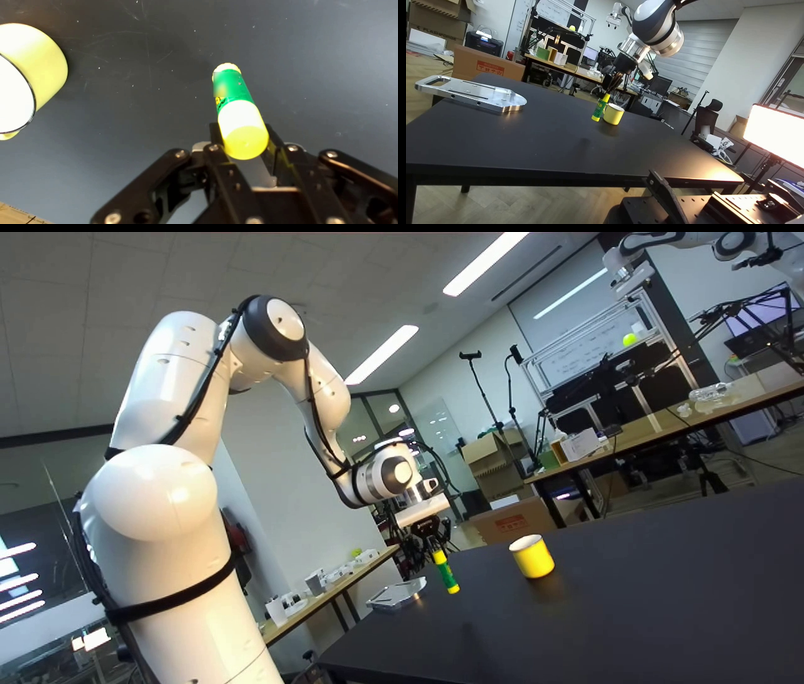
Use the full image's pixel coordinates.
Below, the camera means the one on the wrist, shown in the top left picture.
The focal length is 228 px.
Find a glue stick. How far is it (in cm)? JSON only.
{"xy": [240, 113], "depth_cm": 15.1}
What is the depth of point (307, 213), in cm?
8.1
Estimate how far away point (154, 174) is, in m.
0.102
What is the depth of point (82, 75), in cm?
29.2
